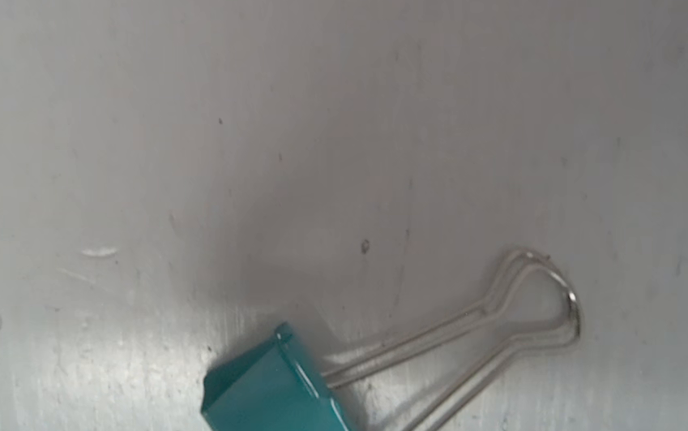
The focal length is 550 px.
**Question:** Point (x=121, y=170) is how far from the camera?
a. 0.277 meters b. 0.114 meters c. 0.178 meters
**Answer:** b

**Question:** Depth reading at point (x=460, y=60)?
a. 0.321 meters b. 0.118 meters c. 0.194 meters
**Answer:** b

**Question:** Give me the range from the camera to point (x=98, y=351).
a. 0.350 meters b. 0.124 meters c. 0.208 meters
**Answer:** b

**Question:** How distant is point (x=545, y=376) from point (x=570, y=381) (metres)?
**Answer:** 0.005 meters

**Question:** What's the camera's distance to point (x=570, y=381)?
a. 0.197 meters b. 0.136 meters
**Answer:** b

